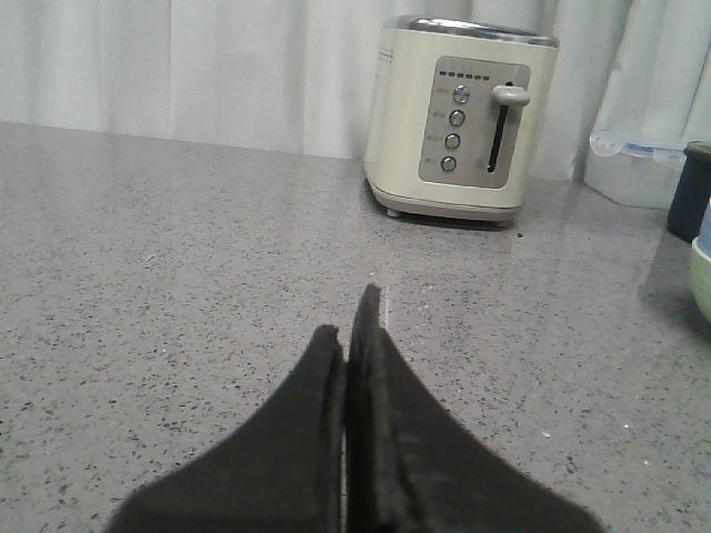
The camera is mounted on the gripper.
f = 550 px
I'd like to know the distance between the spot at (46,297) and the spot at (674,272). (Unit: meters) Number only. 0.478
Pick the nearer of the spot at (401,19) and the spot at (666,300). spot at (666,300)
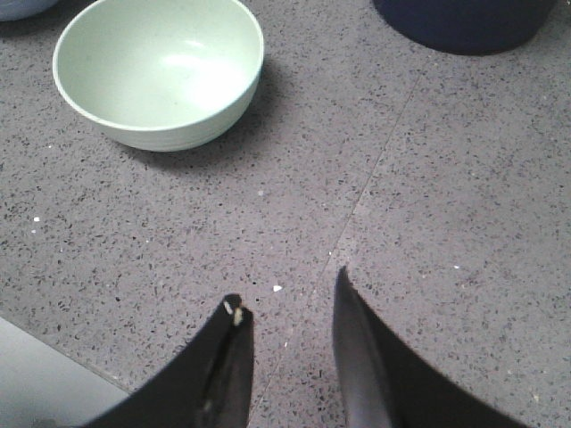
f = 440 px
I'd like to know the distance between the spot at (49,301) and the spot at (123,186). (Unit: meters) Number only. 0.082
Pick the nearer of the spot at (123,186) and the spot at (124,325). spot at (124,325)
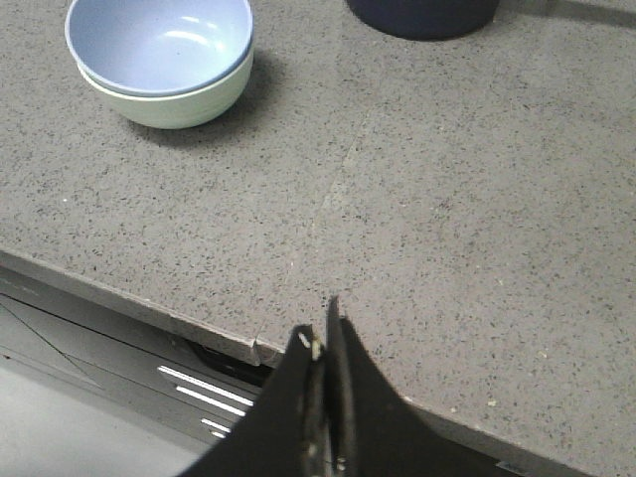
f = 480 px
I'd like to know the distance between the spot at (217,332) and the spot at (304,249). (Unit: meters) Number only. 0.078
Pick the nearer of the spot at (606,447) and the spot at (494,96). spot at (606,447)
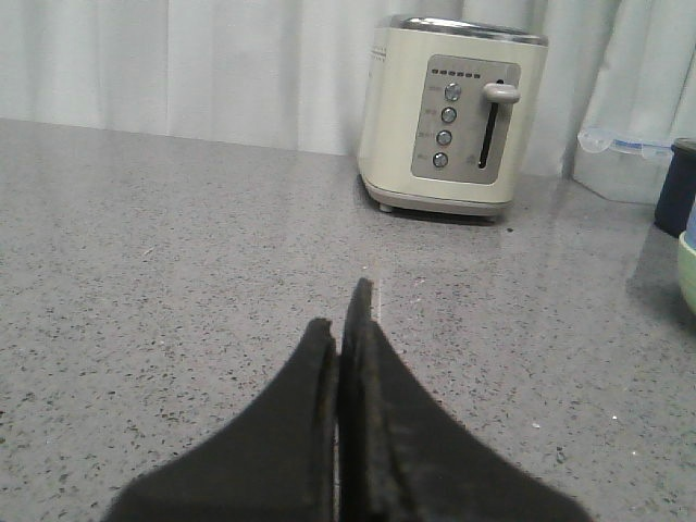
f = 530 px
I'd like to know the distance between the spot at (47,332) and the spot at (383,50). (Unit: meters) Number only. 0.366
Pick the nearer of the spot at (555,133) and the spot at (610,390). spot at (610,390)
